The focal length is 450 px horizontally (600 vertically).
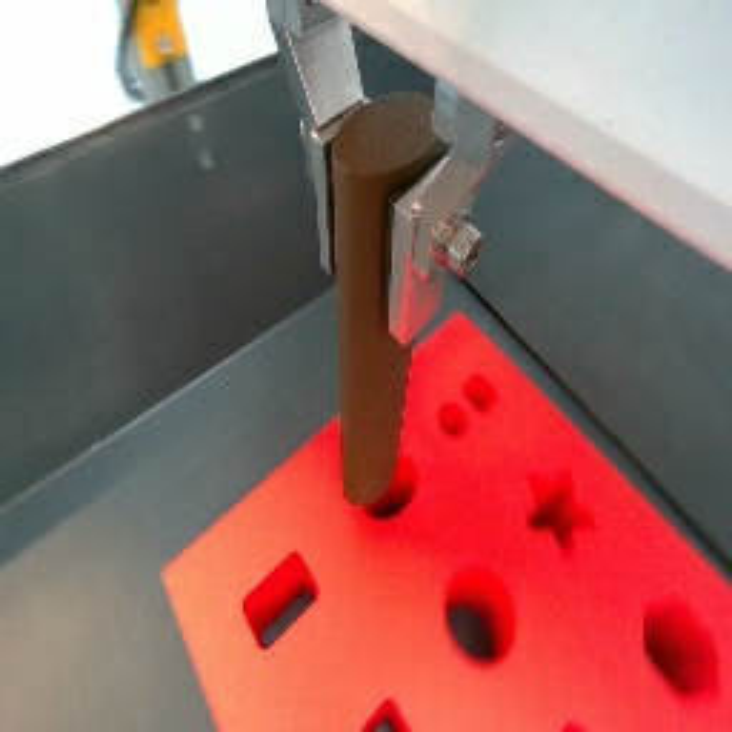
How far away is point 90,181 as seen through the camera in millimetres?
273

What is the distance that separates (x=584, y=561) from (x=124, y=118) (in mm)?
330

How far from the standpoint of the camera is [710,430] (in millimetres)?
285

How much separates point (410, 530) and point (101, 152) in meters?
0.25

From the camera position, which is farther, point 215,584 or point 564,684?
point 215,584

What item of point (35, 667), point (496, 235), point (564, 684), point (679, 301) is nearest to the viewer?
point (564, 684)

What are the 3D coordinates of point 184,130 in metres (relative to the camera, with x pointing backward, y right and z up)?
(-0.294, -0.115, 0.117)

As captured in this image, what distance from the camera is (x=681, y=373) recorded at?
0.30m

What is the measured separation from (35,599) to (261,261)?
22.9cm

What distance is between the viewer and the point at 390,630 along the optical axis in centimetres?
22.0

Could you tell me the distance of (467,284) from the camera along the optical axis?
0.41 m

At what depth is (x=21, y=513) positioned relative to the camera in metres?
0.31

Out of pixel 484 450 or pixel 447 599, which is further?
pixel 484 450

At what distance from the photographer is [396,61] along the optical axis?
0.36 metres

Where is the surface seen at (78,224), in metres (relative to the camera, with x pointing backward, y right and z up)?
(-0.277, -0.175, 0.067)

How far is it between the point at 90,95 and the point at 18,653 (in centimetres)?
28.3

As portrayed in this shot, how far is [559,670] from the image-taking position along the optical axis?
210 millimetres

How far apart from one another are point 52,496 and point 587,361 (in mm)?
396

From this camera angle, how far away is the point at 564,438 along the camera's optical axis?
27.0 cm

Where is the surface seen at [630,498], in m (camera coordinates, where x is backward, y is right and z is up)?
(-0.251, 0.155, -0.057)

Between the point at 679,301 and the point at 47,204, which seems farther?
the point at 679,301

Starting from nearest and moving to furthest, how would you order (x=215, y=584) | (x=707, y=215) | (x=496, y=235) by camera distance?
(x=707, y=215) < (x=215, y=584) < (x=496, y=235)

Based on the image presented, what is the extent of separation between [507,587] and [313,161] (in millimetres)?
187
